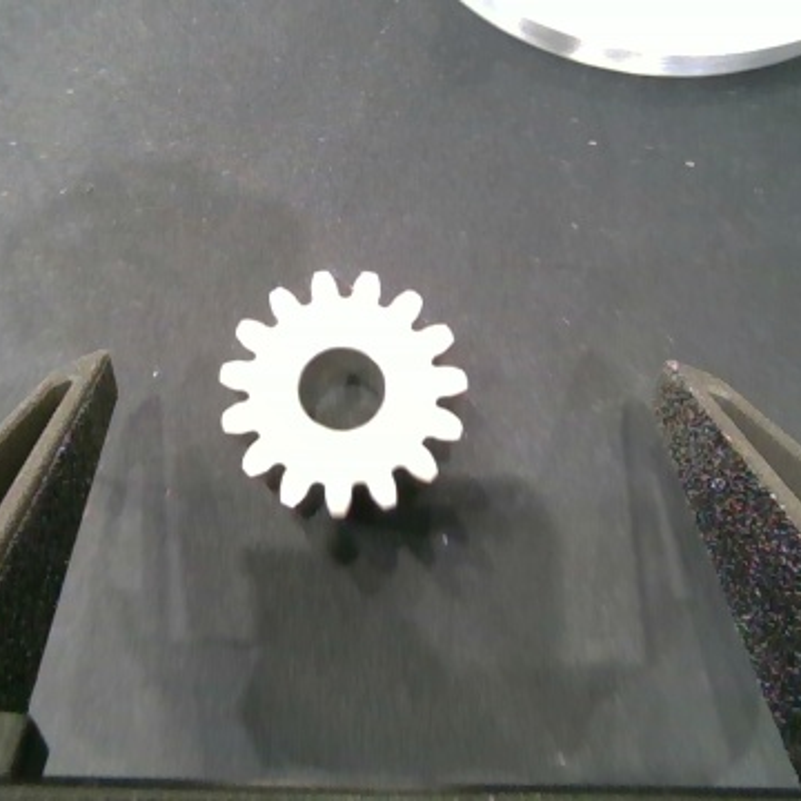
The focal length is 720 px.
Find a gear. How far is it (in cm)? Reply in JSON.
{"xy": [341, 343], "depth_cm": 12.5}
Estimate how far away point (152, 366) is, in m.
0.153
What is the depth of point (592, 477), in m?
0.146
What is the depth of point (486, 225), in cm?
15.6
